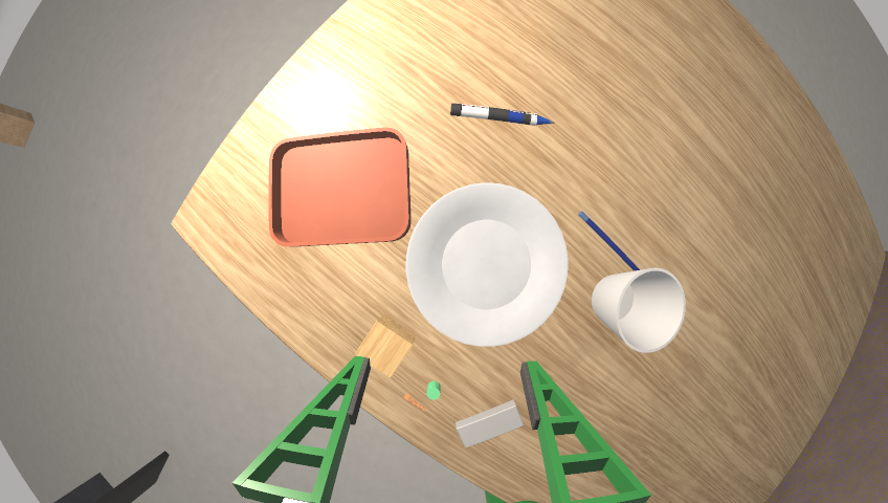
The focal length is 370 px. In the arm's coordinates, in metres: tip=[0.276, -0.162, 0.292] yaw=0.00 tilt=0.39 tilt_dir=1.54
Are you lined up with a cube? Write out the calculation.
Cube: at (386, 345)
Going straight down, the gripper lands at: (444, 289)
Offset right in the image: about -0.061 m
Offset up in the image: about -0.057 m
Image right, in the arm's axes = (cos(yaw), sin(yaw)) = (cos(0.00), sin(0.00)) = (1.000, 0.000)
Image up, in the arm's axes = (-sin(yaw), cos(yaw)) = (0.000, 1.000)
Move = offset right * image right + offset up * image up = -0.061 * (1.000, 0.000) + (-0.057) * (0.000, 1.000) = (-0.061, -0.057) m
New position = tip + move = (0.276, -0.162) + (-0.061, -0.057) = (0.215, -0.219) m
Distance to move = sqrt((-0.061)^2 + (-0.057)^2) = 0.083 m
Lined up (within 0.02 m)? 0.083 >= 0.02, so no
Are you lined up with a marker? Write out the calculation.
Marker: at (497, 114)
Going straight down, the gripper lands at: (444, 289)
Offset right in the image: about 0.059 m
Offset up in the image: about 0.208 m
Image right, in the arm's axes = (cos(yaw), sin(yaw)) = (cos(0.00), sin(0.00)) = (1.000, 0.000)
Image up, in the arm's axes = (-sin(yaw), cos(yaw)) = (0.000, 1.000)
Move = offset right * image right + offset up * image up = 0.059 * (1.000, 0.000) + 0.208 * (0.000, 1.000) = (0.059, 0.208) m
New position = tip + move = (0.276, -0.162) + (0.059, 0.208) = (0.335, 0.046) m
Distance to move = sqrt(0.059^2 + 0.208^2) = 0.216 m
Lined up (within 0.02 m)? 0.216 >= 0.02, so no
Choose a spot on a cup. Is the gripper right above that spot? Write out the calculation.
Cup: at (641, 307)
Going straight down, the gripper lands at: (444, 289)
Offset right in the image: about 0.243 m
Offset up in the image: about -0.019 m
Image right, in the arm's axes = (cos(yaw), sin(yaw)) = (cos(0.00), sin(0.00)) = (1.000, 0.000)
Image up, in the arm's axes = (-sin(yaw), cos(yaw)) = (0.000, 1.000)
Move = offset right * image right + offset up * image up = 0.243 * (1.000, 0.000) + (-0.019) * (0.000, 1.000) = (0.243, -0.019) m
New position = tip + move = (0.276, -0.162) + (0.243, -0.019) = (0.519, -0.181) m
Distance to move = sqrt(0.243^2 + (-0.019)^2) = 0.244 m
Lined up (within 0.02 m)? 0.244 >= 0.02, so no
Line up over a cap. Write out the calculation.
Cap: at (434, 390)
Going straight down, the gripper lands at: (444, 289)
Offset right in the image: about -0.010 m
Offset up in the image: about -0.117 m
Image right, in the arm's axes = (cos(yaw), sin(yaw)) = (cos(0.00), sin(0.00)) = (1.000, 0.000)
Image up, in the arm's axes = (-sin(yaw), cos(yaw)) = (0.000, 1.000)
Move = offset right * image right + offset up * image up = -0.010 * (1.000, 0.000) + (-0.117) * (0.000, 1.000) = (-0.010, -0.117) m
New position = tip + move = (0.276, -0.162) + (-0.010, -0.117) = (0.266, -0.279) m
Distance to move = sqrt((-0.010)^2 + (-0.117)^2) = 0.117 m
Lined up already (within 0.02 m)? 0.117 >= 0.02, so no
